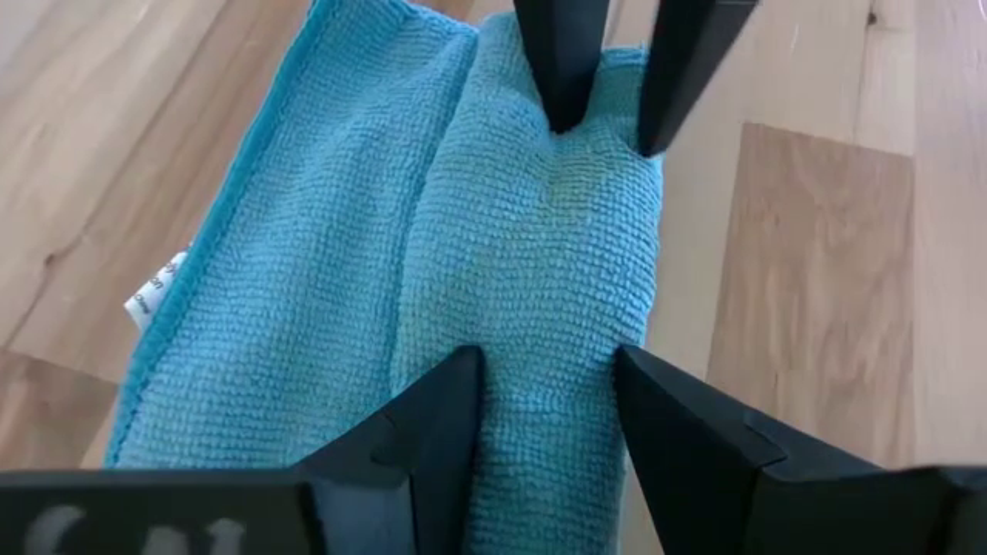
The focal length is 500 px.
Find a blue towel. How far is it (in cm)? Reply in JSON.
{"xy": [525, 293], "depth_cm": 10.7}
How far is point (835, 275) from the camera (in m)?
0.124
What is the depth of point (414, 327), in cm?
11.0
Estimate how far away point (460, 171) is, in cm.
11.9
